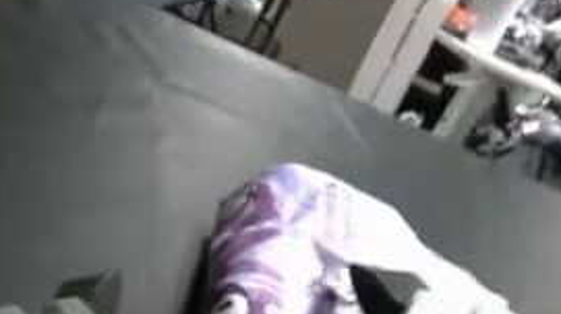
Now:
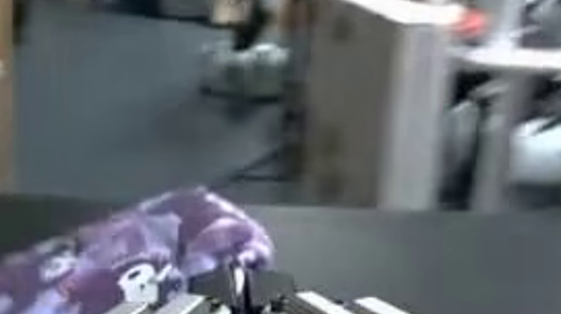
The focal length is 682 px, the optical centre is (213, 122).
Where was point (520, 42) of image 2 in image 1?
[497, 54]
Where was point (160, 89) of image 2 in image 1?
out of view
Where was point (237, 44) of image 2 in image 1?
out of view
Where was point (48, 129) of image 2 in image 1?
out of view
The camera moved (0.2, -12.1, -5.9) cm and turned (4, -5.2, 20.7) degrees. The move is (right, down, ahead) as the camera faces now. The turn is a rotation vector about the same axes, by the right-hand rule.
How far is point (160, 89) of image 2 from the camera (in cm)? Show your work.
Same point in image 1: out of view, so can't triangulate
Depth ≈ 412.7 cm
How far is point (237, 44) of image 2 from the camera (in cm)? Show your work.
Same point in image 1: out of view, so can't triangulate
Depth ≈ 407.0 cm
